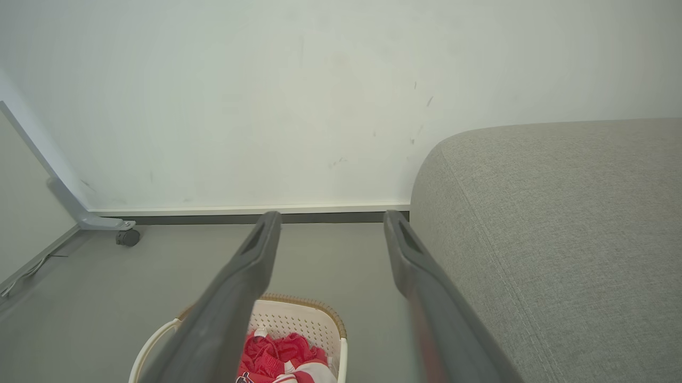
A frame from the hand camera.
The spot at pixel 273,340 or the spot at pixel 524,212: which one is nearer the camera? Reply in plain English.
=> The spot at pixel 524,212 is in front.
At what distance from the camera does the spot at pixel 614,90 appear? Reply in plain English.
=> 48.3 centimetres, roughly.
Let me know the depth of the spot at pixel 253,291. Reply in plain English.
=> Looks like 8.3 centimetres.
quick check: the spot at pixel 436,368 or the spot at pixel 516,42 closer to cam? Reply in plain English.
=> That would be the spot at pixel 436,368.
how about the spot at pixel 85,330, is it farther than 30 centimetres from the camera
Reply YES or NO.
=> YES
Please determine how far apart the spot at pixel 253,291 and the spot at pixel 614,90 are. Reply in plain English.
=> Roughly 75.3 centimetres in a straight line.
